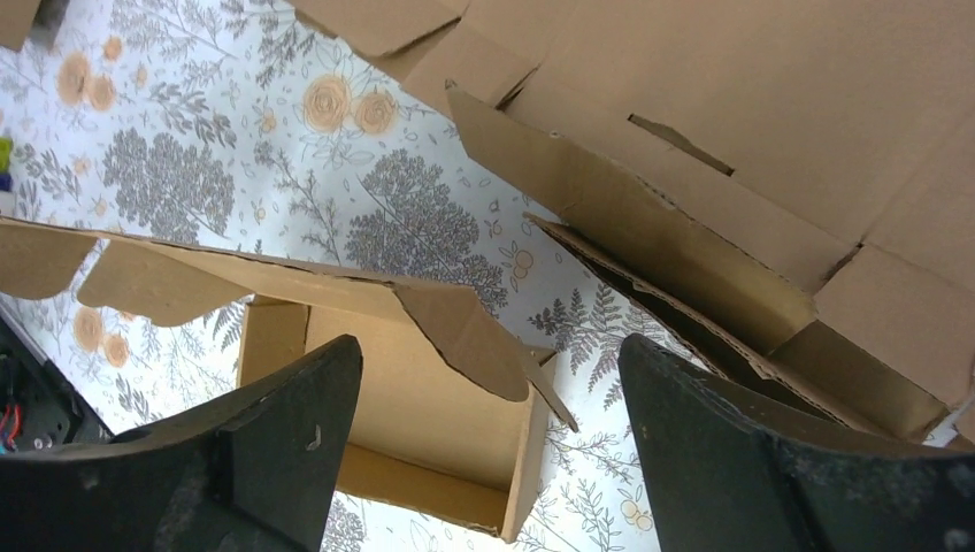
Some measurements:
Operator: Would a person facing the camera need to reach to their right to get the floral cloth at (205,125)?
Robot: yes
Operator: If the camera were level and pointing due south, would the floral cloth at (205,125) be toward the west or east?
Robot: east
